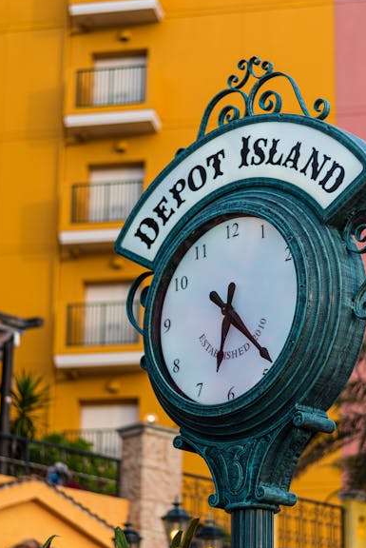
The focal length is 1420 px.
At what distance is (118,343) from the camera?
35056 mm

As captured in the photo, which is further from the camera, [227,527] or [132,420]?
[132,420]

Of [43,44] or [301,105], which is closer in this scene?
[301,105]

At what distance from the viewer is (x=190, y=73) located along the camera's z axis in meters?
37.6

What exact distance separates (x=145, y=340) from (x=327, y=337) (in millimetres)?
1285

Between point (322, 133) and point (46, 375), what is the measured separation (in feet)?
93.8

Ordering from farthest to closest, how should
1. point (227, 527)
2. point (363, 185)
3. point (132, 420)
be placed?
1. point (132, 420)
2. point (227, 527)
3. point (363, 185)

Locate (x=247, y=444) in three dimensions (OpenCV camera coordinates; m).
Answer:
(0.32, 0.86, 7.12)

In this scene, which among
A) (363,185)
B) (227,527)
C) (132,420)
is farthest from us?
(132,420)

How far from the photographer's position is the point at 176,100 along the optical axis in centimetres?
3756

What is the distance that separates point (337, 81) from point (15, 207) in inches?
354

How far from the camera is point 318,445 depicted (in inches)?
879

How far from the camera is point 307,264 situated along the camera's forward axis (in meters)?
7.07

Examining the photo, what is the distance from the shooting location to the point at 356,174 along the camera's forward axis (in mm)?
7055

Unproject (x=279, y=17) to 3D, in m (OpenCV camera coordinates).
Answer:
(2.54, -6.70, 37.53)

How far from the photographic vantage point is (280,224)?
7260 millimetres

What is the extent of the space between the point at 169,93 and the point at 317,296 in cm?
3108

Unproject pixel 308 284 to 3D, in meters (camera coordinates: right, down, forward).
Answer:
(0.62, 0.05, 7.01)

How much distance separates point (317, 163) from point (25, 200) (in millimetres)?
30512

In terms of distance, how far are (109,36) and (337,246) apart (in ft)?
105

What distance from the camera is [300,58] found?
3708 cm

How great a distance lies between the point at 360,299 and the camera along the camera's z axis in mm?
7033

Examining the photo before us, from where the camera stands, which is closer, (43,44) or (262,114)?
(262,114)
